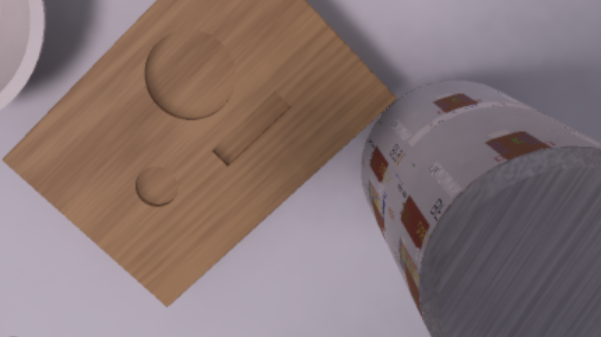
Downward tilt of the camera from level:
72 degrees
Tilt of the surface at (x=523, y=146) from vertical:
0 degrees
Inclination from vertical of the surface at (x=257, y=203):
90 degrees
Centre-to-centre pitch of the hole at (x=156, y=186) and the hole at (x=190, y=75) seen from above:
2 inches
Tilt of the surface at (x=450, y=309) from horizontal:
0 degrees
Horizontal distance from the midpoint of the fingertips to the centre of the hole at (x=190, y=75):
2 inches
